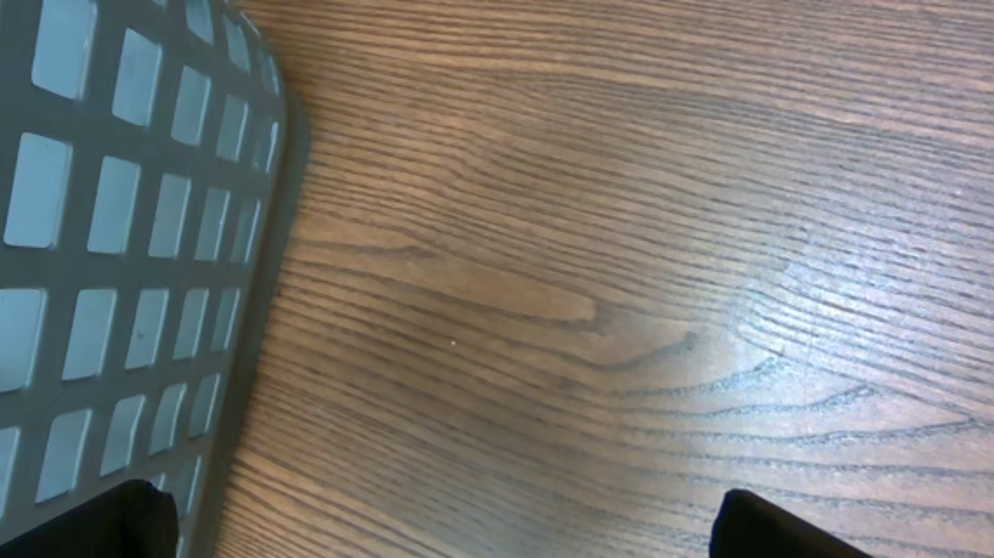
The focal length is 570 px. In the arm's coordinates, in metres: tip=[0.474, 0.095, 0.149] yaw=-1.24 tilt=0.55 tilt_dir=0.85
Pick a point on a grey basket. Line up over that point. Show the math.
Grey basket: pixel (93, 129)
Spot straight below the gripper: (539, 401)
Offset right in the picture ≈ -0.094 m
Offset up in the picture ≈ 0.080 m
Picture right, in the arm's axes = (cos(yaw), sin(yaw)) = (cos(-1.24), sin(-1.24)) = (0.325, -0.946)
Picture up, in the arm's axes = (-sin(yaw), cos(yaw)) = (0.946, 0.325)
Move = offset right × picture right + offset up × picture up = -0.094 × (0.325, -0.946) + 0.080 × (0.946, 0.325) = (0.045, 0.115) m
Target = tip + move = (0.474, 0.095) + (0.045, 0.115) = (0.519, 0.210) m
Length of the move = √(0.045² + 0.115²) = 0.123 m
Lined up already (within 0.02 m)? 0.123 ≥ 0.02, so no
